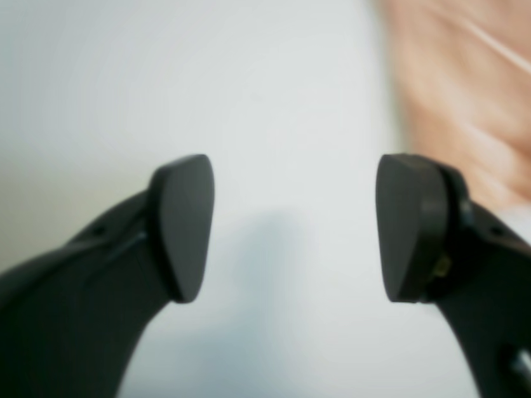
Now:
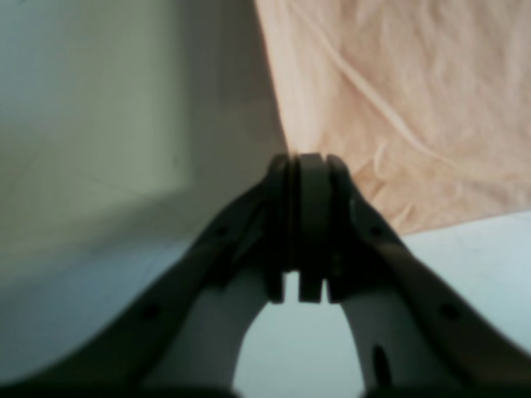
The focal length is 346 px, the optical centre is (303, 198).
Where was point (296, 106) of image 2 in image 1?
[500, 162]
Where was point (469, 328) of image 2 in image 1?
on the gripper
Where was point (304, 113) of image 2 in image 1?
[507, 168]
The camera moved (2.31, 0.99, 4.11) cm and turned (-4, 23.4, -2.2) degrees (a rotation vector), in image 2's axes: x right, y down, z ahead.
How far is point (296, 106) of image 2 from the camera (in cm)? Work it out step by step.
Match in image 1: (500, 162)
Lens distortion: small
Without the rotation = (500, 162) rotated by (4, -23.4, 2.2) degrees = (343, 147)
Parallax in x = 343 - 296 = 47 px
Pixels from centre = 343 - 303 = 40 px
Depth = (focal length * move right - pixels from centre * move ahead) / parallax = (346 * 2.31 - 40 * 4.11) / 47 = (799.26 - 164.4) / 47 = 634.86 / 47 = 13.5 cm
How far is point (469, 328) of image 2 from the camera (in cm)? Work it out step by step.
Match in image 1: it moves with the camera, so can't triangulate
Depth ≈ 6.0 cm
